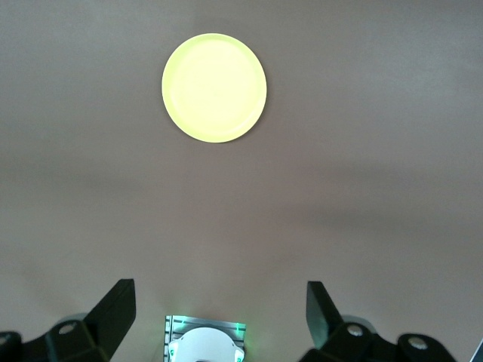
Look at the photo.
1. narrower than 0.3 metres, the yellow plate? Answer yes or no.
yes
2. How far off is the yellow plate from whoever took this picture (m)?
In camera coordinates, the yellow plate has a depth of 0.525 metres.
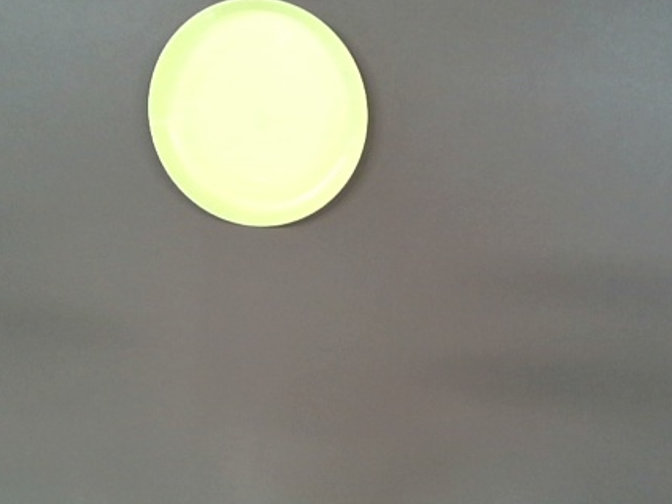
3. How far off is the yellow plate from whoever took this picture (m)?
In camera coordinates, the yellow plate has a depth of 0.523 metres.
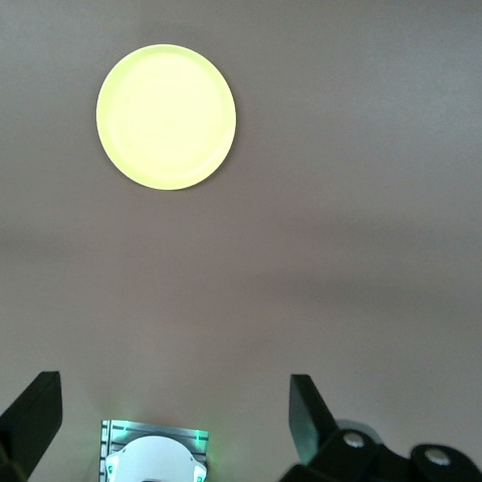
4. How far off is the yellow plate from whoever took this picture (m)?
In camera coordinates, the yellow plate has a depth of 0.524 metres.
